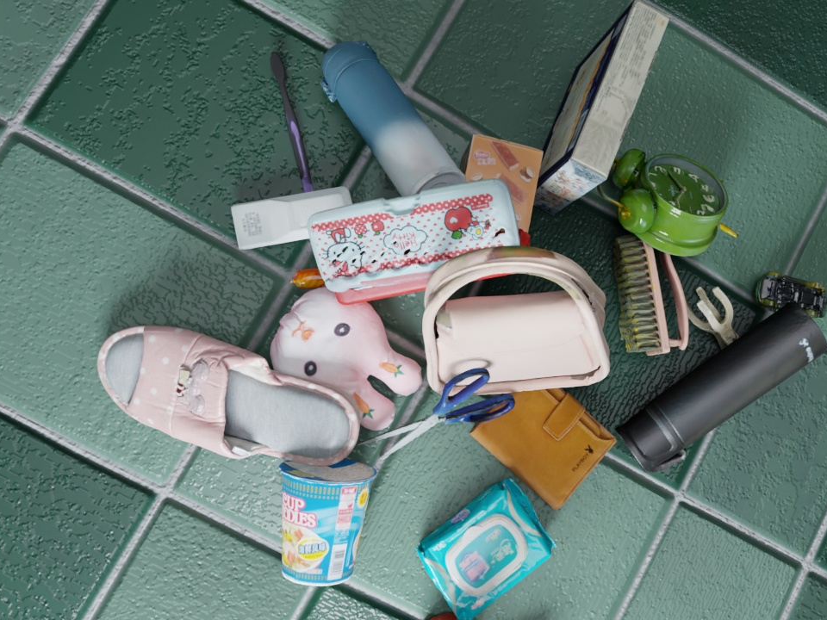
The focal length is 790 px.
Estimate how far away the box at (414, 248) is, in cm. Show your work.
Edges: (316, 261), (518, 223)
Real size parallel to the image plane ≈ 20.2 cm
Size in the image = √((518 - 316)² + (261 - 223)²) = 206 px
Distance = focal length · real size / size in the image = 790 · 20.2 / 206 = 77.5 cm
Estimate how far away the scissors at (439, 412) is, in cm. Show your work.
Edges: (373, 463), (513, 404)
Real size parallel to the image plane ≈ 15.8 cm
Size in the image = √((513 - 373)² + (463 - 404)²) = 152 px
Distance = focal length · real size / size in the image = 790 · 15.8 / 152 = 82.1 cm
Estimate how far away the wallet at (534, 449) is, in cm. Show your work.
Edges: (474, 426), (563, 504)
Real size parallel to the image plane ≈ 13.3 cm
Size in the image = √((563 - 474)² + (504 - 426)²) = 118 px
Distance = focal length · real size / size in the image = 790 · 13.3 / 118 = 89.0 cm
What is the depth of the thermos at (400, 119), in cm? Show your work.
Edges: (331, 47), (434, 188)
Real size parallel to the image plane ≈ 18.0 cm
Size in the image = √((434 - 331)² + (188 - 47)²) = 175 px
Distance = focal length · real size / size in the image = 790 · 18.0 / 175 = 81.3 cm
